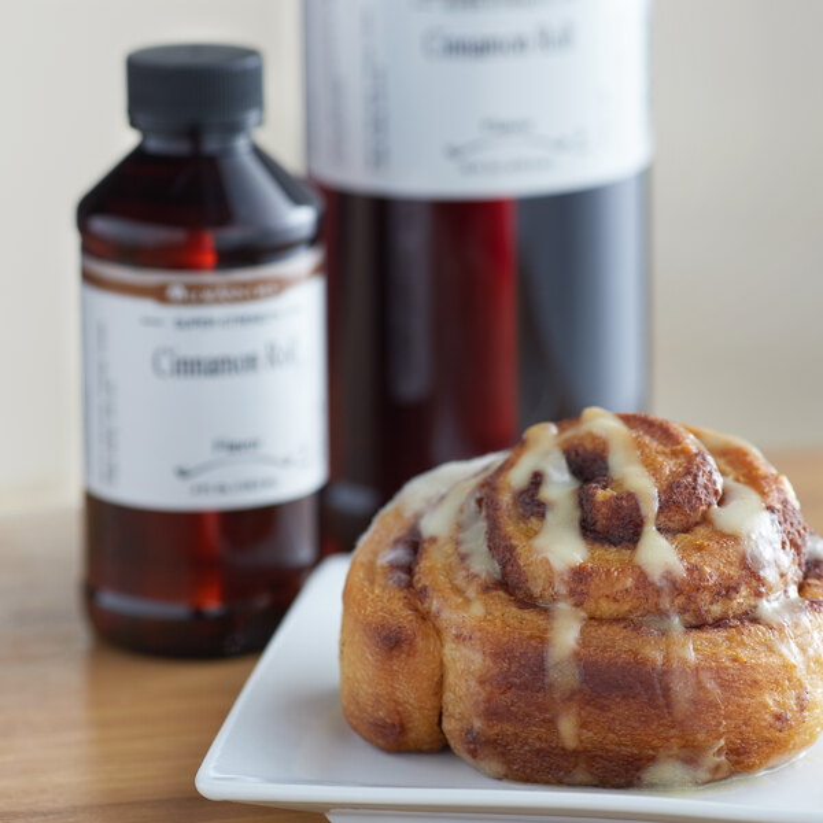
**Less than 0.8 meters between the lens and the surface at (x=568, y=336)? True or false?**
True

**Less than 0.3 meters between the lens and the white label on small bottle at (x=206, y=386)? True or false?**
False

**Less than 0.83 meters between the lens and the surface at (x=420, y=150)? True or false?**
True

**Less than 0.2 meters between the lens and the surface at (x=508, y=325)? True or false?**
False

